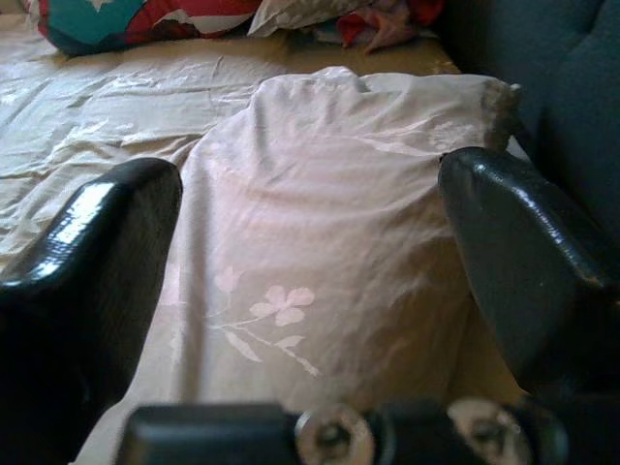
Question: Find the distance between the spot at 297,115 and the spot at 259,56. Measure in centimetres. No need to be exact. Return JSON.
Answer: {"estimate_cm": 46}

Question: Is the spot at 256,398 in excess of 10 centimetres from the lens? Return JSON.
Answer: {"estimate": true}

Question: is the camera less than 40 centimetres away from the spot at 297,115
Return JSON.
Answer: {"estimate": false}

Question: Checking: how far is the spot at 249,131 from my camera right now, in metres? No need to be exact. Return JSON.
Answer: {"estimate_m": 0.48}

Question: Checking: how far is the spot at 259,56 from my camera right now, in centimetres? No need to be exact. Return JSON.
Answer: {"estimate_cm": 87}

